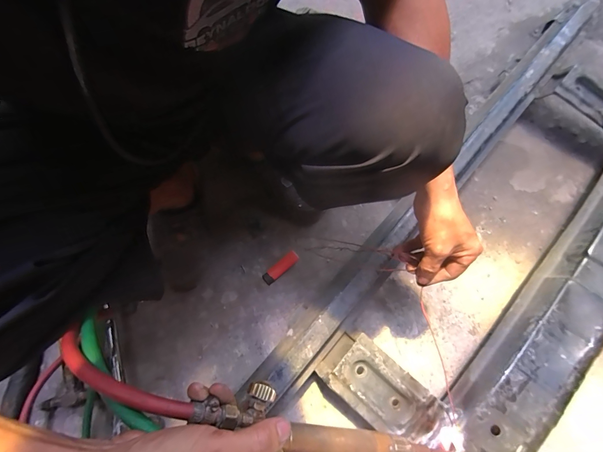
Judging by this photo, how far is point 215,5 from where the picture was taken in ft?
0.749

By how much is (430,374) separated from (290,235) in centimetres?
35.3

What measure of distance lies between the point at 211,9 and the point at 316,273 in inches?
17.94

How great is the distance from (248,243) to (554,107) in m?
0.726

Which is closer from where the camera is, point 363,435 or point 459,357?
point 363,435

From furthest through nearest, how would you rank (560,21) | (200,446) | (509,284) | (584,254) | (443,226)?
(560,21), (509,284), (584,254), (443,226), (200,446)

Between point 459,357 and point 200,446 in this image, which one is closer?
point 200,446

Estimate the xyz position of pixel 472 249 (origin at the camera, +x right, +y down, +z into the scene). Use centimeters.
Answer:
(21.0, 2.9, 37.2)

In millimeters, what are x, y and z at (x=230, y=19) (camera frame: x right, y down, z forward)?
(-59, -170, 249)

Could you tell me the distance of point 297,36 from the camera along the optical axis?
30.0cm

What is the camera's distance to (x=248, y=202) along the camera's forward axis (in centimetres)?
62.0

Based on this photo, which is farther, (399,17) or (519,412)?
(519,412)

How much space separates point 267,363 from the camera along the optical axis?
19.08 inches

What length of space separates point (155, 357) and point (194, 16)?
21.66 inches

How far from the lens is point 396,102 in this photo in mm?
233

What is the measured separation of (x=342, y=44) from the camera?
0.272 m

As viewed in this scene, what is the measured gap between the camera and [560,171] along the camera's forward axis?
63.1cm

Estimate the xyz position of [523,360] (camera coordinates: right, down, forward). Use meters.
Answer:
(0.321, 0.195, 0.438)

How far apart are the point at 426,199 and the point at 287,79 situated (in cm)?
21.0

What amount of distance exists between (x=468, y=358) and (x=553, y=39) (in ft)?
2.183

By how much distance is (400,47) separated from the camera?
0.256 metres

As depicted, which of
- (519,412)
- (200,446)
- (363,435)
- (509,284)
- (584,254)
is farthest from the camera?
(509,284)

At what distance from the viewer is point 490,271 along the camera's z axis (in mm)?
577
